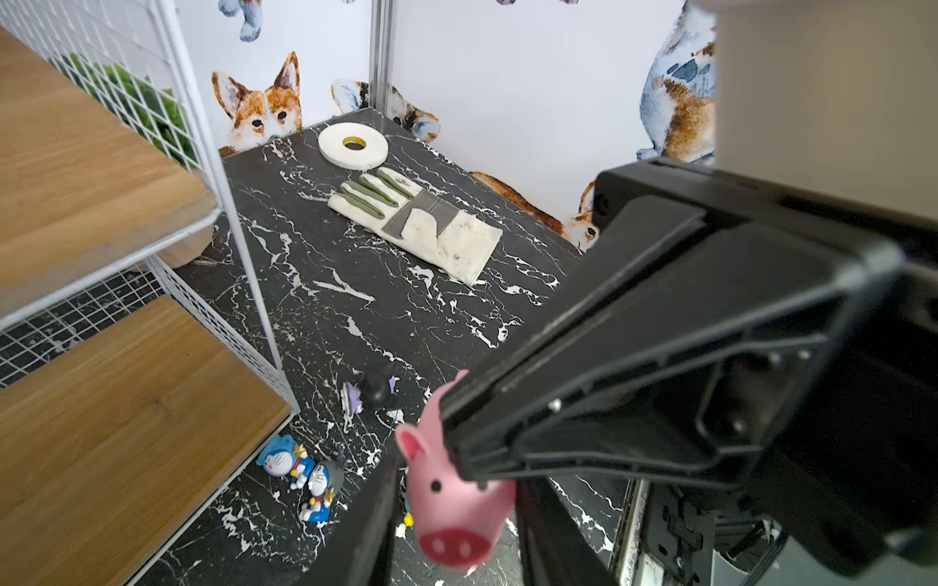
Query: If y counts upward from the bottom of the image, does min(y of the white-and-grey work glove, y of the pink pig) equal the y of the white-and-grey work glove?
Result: No.
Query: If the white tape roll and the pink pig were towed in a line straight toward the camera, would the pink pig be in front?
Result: Yes.
